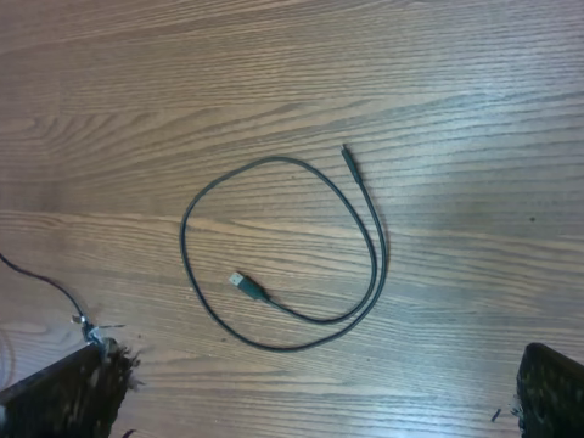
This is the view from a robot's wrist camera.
Tell me how far the end effector's fingertips are from the small plug at column 247, row 285. (Unit: cm) Answer in JSON.
=> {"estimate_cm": 34.4}
